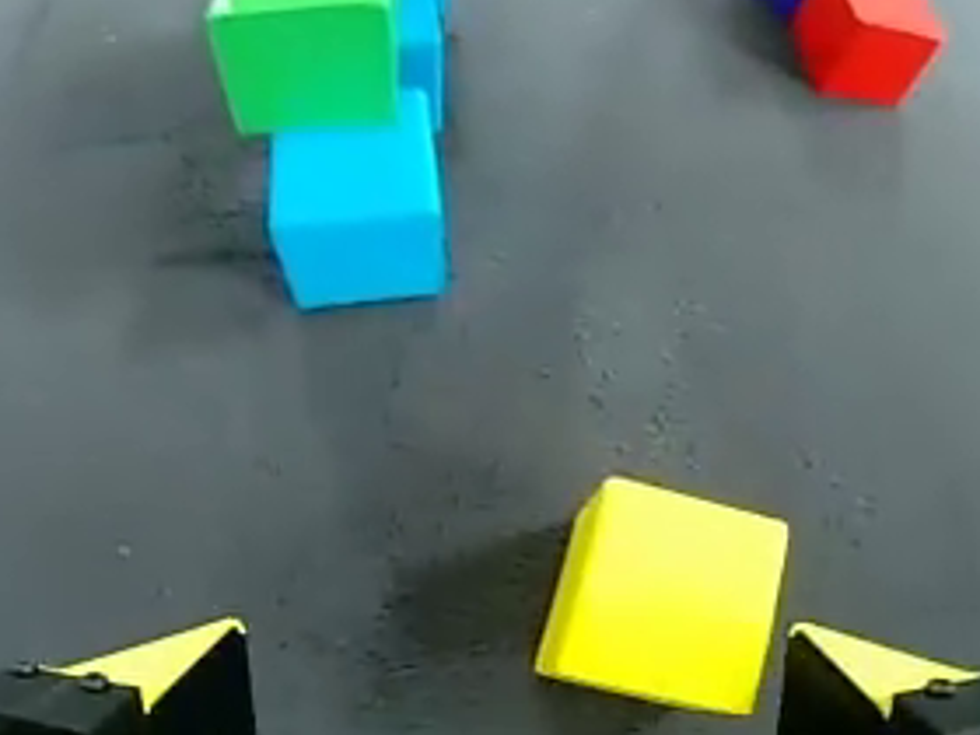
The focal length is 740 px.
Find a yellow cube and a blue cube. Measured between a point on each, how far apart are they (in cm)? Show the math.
Yellow cube: at (663, 614), depth ~ 10.1 cm
Blue cube: at (358, 225), depth ~ 12.5 cm
Gap across the image ~ 7.7 cm
Depth gap = 12.5 - 10.1 = 2.4 cm
Total distance = sqrt(gap across the image**2 + depth gap**2) = sqrt(7.7**2 + 2.4**2) = 8.1 cm
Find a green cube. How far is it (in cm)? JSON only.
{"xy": [306, 36], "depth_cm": 10.7}
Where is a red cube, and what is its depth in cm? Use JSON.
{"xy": [866, 33], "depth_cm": 16.3}
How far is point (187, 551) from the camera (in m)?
0.13
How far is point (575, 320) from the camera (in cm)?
15.1
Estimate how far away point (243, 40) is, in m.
0.10
